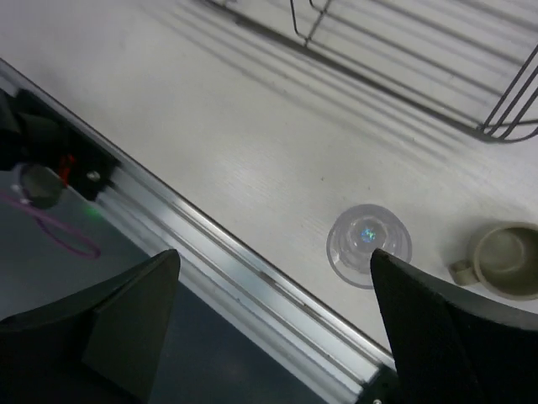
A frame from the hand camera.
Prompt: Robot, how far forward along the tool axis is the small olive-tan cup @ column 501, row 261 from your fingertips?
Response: 7.9 cm

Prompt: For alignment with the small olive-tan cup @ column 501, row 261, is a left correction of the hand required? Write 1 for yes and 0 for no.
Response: 0

